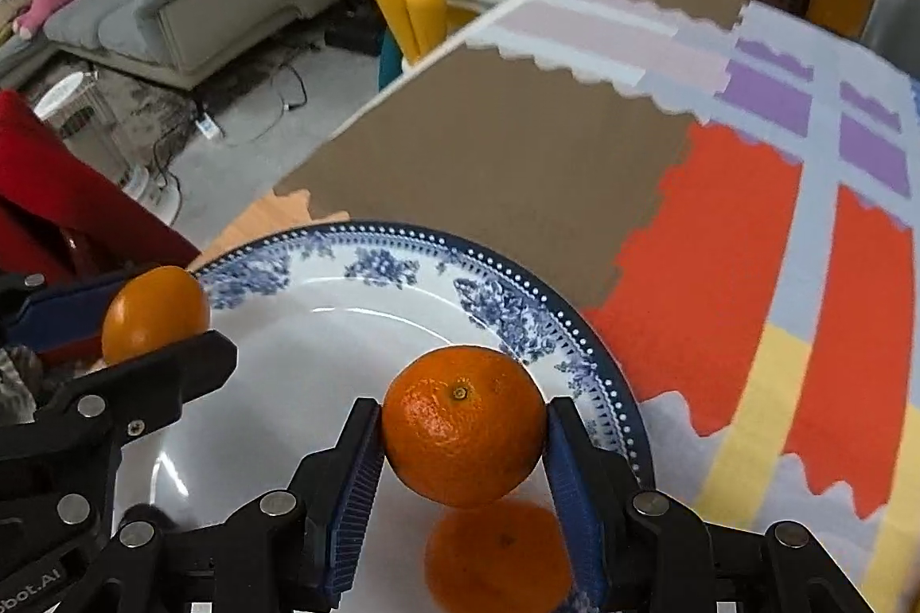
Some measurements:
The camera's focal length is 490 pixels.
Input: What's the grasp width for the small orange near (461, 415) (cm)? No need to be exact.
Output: 4 cm.
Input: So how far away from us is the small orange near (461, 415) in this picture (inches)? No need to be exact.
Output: 4 in.
